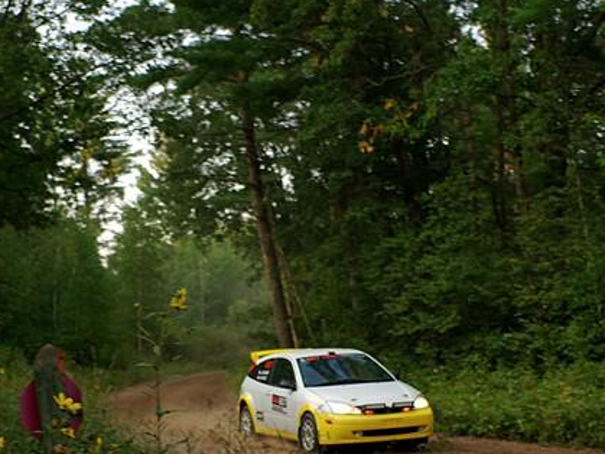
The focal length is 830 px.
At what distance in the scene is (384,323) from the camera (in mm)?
22986

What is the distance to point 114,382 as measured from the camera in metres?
13.7

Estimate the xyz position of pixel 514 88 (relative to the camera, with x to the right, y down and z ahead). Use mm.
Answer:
(4751, -3069, 19330)

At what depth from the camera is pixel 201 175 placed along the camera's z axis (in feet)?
97.0

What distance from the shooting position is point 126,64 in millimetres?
23466

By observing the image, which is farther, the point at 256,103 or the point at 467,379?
the point at 256,103

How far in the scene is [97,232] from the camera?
4105 centimetres

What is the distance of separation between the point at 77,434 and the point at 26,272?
33.0 metres

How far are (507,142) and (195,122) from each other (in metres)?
12.1

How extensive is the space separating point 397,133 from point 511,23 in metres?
3.76

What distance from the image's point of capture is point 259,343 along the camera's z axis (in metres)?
34.8

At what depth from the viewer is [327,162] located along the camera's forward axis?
2467cm

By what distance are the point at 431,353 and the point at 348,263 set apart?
4.66 metres

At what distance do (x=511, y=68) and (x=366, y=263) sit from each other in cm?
705

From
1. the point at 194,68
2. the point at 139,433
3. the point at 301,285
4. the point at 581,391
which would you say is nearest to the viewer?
the point at 139,433

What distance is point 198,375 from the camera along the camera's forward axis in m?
38.1

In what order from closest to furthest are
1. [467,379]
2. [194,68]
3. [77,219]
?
[467,379] → [194,68] → [77,219]

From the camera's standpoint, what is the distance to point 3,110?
2258 centimetres

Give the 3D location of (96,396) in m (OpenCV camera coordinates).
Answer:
(-2.74, 2.25, 10.71)

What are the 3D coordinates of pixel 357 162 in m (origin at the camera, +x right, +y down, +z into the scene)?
(1.54, -1.81, 24.01)

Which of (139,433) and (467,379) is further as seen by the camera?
(467,379)

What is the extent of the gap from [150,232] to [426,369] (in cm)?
2477

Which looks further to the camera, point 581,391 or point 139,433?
point 581,391
